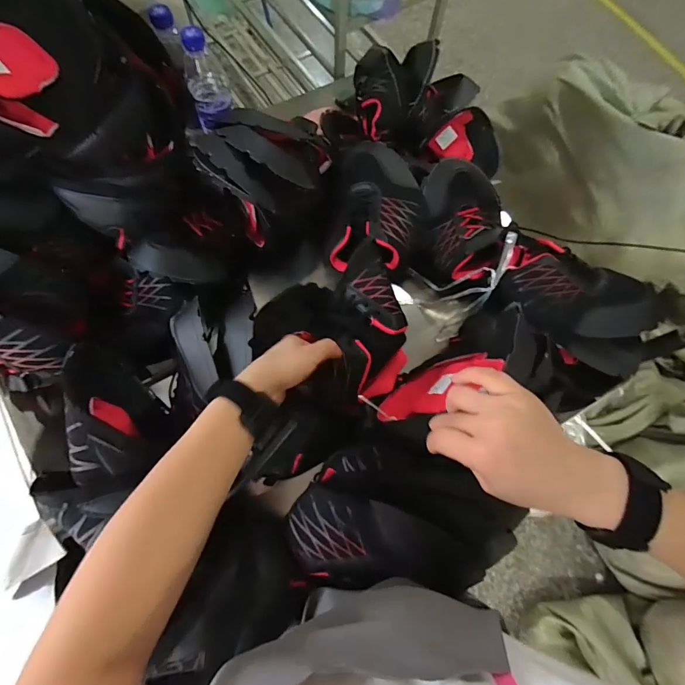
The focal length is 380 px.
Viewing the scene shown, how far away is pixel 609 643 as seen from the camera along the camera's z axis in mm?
1077

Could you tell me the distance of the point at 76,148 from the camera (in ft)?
1.481

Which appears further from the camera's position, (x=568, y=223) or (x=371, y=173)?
(x=568, y=223)

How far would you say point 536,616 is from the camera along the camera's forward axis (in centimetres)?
108.9

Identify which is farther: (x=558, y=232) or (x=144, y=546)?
(x=558, y=232)

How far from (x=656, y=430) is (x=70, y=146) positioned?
149.1cm

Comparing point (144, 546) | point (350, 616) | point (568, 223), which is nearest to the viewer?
point (144, 546)

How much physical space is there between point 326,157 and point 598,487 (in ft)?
1.970

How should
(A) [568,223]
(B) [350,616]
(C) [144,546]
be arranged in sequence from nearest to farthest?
(C) [144,546], (B) [350,616], (A) [568,223]

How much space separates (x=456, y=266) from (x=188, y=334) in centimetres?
41.7

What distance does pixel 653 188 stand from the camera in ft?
3.024

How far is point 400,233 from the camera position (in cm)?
57.3

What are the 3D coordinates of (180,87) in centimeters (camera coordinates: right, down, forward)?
(-23.6, -37.1, 55.5)

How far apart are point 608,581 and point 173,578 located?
1.410m

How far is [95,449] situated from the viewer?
1.236ft

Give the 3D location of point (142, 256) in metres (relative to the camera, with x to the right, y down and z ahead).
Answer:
(-0.270, -0.117, 0.516)

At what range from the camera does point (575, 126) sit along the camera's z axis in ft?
3.531

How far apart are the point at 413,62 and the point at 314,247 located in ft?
1.212

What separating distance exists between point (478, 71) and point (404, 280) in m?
1.941

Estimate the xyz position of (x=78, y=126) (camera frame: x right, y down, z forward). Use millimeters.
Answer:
(-315, -258, 456)

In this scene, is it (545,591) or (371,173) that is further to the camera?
(545,591)

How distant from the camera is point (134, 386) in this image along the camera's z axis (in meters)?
0.554

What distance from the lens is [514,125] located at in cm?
125.6
